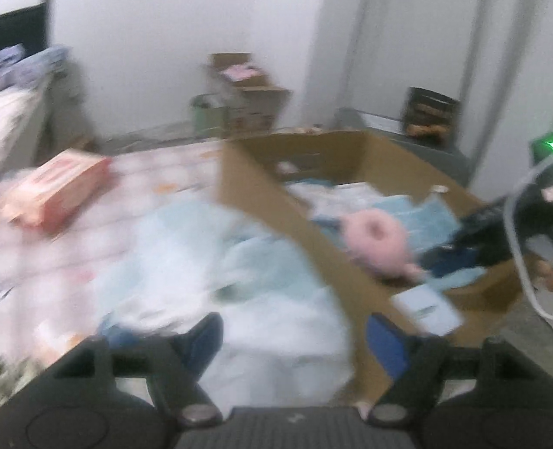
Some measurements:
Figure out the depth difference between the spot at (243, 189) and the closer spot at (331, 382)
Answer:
Roughly 170 millimetres.
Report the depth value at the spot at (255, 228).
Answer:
Approximately 306 millimetres.
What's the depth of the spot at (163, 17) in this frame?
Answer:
About 1477 millimetres from the camera.
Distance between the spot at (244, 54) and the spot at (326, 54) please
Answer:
Looks like 601 millimetres.
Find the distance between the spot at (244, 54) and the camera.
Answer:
Somewhere near 1843 millimetres.
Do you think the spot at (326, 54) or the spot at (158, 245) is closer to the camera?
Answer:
Going with the spot at (158, 245).
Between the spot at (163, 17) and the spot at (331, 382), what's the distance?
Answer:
approx 1943 millimetres
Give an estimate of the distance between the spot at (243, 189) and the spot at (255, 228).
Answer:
That's roughly 86 millimetres.
